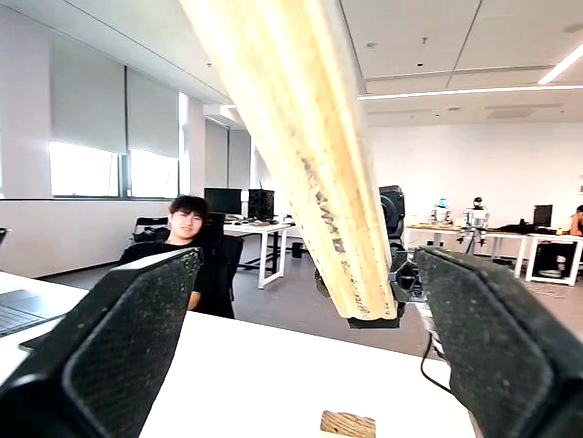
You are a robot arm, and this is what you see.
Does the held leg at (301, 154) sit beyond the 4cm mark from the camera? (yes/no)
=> yes
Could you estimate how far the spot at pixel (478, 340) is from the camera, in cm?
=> 6.4cm
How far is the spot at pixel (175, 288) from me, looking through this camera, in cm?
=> 8.2cm
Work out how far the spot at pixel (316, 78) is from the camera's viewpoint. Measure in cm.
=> 8.3cm
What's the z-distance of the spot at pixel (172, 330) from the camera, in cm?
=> 8.0cm
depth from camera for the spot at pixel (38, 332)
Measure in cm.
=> 67.1cm
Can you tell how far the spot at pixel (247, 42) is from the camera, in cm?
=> 7.9cm
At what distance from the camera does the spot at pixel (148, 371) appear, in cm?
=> 6.7cm
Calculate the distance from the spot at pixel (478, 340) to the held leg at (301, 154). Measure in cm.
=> 7.2cm
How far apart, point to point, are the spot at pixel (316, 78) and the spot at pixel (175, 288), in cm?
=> 7.6cm
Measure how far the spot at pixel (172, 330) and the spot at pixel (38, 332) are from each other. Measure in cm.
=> 87.0cm
